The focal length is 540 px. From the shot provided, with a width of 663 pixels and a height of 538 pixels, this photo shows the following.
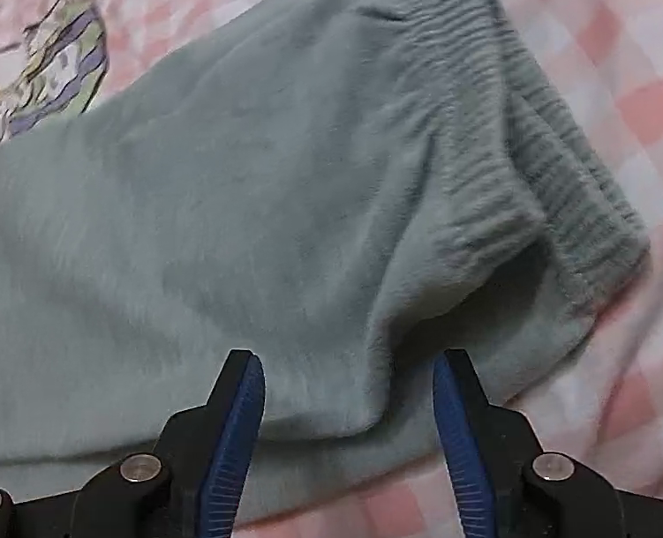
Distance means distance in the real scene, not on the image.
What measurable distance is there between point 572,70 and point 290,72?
88 millimetres

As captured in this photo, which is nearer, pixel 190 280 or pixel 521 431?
pixel 521 431

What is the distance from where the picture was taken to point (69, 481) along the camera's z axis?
18.8cm

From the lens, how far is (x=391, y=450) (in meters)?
0.143

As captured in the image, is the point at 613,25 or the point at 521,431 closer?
the point at 521,431

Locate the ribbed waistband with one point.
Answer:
(537, 128)

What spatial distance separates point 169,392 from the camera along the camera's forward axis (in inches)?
6.63

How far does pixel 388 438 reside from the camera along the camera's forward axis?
143mm

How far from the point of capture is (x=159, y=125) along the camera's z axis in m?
0.197

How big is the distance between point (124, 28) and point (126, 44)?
1.5cm

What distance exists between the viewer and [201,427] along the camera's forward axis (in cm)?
9.3

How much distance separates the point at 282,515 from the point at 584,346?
0.102 metres

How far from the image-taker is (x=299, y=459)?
152 mm

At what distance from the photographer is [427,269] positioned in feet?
0.405

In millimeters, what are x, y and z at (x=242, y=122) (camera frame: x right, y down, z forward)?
(-30, -48, 172)

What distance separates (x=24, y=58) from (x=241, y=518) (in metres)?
0.432

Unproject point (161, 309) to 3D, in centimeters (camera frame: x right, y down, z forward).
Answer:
(-5.6, 1.4, 17.5)
